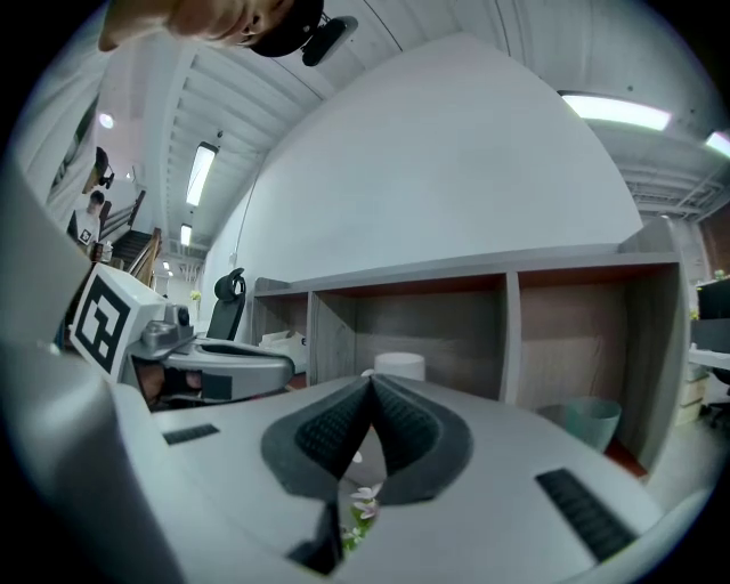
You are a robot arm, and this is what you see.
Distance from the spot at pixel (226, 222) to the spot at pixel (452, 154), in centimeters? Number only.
290.3
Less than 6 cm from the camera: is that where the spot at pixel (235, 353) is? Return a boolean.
false
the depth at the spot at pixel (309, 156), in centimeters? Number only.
73.7
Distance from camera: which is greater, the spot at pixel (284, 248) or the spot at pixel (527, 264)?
spot at pixel (284, 248)
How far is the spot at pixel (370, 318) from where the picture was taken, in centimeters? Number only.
38.9
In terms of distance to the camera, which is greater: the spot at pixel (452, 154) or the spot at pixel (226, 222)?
spot at pixel (226, 222)
